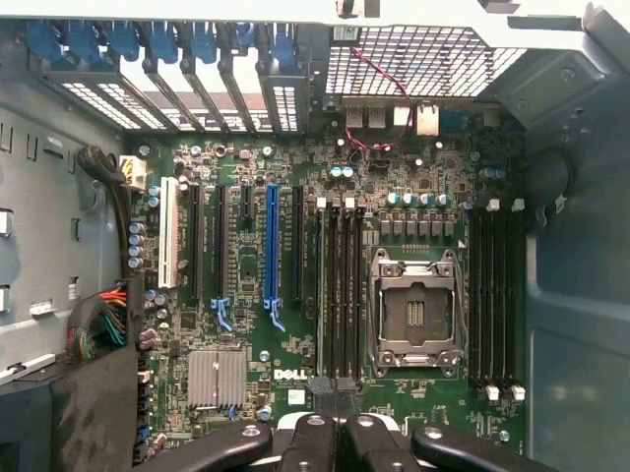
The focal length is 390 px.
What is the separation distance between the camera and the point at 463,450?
80 millimetres

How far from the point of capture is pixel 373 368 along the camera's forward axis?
12.38 inches

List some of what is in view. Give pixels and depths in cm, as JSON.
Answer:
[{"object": "socket", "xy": [413, 310], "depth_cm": 31.6}, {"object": "ram", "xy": [324, 296], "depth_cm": 31.3}]

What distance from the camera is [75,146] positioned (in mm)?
254

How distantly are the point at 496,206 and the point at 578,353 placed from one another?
0.117 meters

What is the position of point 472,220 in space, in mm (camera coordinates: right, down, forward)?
(130, -16, 320)

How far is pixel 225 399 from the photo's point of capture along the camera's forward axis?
12.04 inches

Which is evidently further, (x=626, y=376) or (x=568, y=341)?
(x=568, y=341)

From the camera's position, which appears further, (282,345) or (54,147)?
(282,345)

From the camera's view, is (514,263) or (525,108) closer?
(525,108)

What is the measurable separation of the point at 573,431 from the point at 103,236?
36.4 centimetres

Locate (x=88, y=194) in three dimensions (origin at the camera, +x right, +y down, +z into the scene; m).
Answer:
(-0.159, -0.033, 0.271)

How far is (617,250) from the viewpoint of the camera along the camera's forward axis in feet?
0.749

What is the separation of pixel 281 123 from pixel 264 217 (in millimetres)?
77

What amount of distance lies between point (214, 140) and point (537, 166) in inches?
10.26

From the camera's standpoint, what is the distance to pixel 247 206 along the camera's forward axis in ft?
1.018

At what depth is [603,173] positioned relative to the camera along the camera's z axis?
238 mm

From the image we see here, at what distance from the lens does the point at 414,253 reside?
0.320 meters
